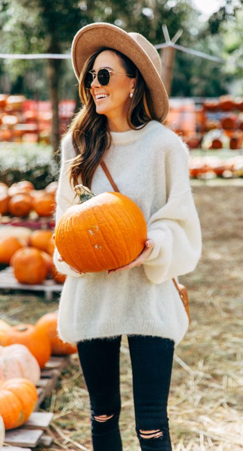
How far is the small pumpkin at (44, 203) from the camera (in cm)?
531.2
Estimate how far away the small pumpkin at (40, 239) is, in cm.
519.1
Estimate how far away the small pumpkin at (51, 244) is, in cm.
502.3
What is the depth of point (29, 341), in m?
3.221
